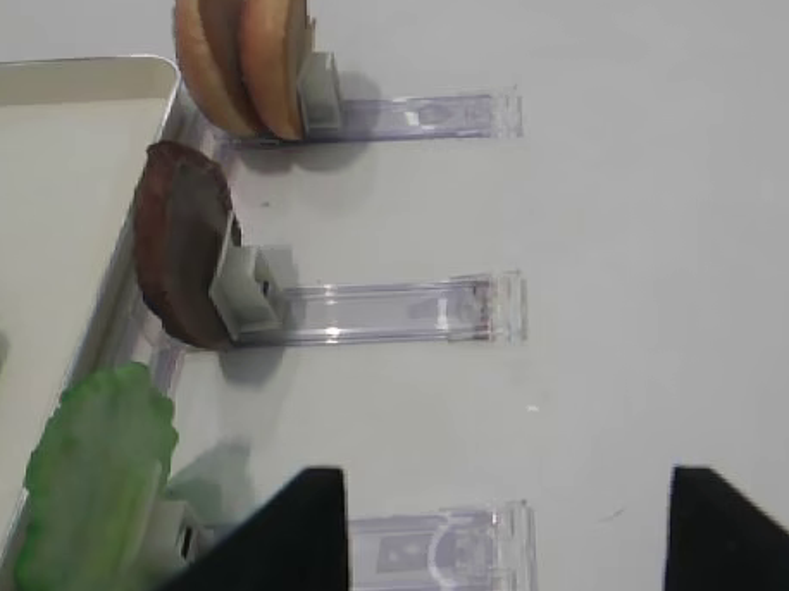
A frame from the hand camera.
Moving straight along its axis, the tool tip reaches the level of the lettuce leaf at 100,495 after 137mm.
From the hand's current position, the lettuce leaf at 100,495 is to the left.
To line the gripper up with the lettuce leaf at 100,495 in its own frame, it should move 132mm to the left and 79mm down.
